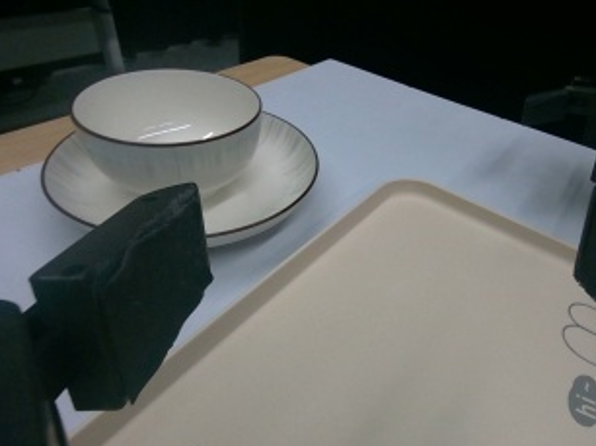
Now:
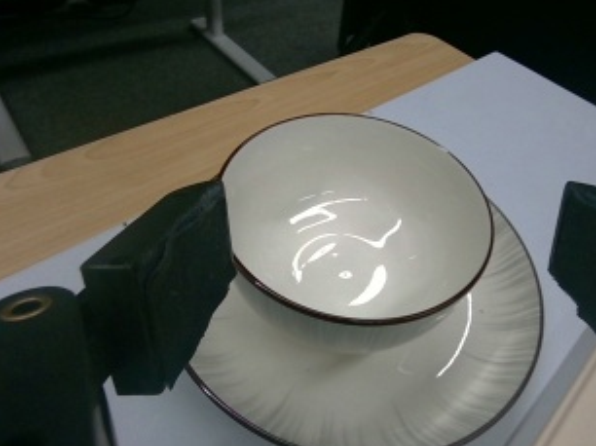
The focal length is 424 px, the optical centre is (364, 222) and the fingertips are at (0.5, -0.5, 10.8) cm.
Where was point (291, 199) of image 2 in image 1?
[136, 129]
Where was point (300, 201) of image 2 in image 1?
[144, 130]
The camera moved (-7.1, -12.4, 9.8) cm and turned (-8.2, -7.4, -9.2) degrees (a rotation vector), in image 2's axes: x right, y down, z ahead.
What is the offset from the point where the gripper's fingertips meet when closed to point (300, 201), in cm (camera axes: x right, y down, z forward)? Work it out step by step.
Same point in image 1: (144, 130)
Lens distortion: small
Without the rotation = (144, 130) rotated by (8.2, 7.4, 9.2) degrees = (223, 41)
Parallax in y = 41 - 201 = -160 px
Pixels from centre = 41 - 222 = -181 px
Depth = (focal length * move down - pixels from centre * move ahead) / parallax = (424 * (-12.4) - (-181) * 9.8) / (-160) = (-5257.6 - (-1773.8)) / (-160) = -3483.8 / (-160) = 21.8 cm
Right of the camera = (x - centre x) * depth / focal length = (300 - 364) * 21.8 / 424 = -3.3 cm
Down from the camera = (y - centre y) * depth / focal length = (201 - 222) * 21.8 / 424 = -1.1 cm
From the fingertips = (right, down, depth) - fingertips = (-3.3, -1.1, 21.8) - (0.5, -0.5, 10.8) = (-3.8, -0.6, 11.0) cm
Is that point where the fingertips would close? no
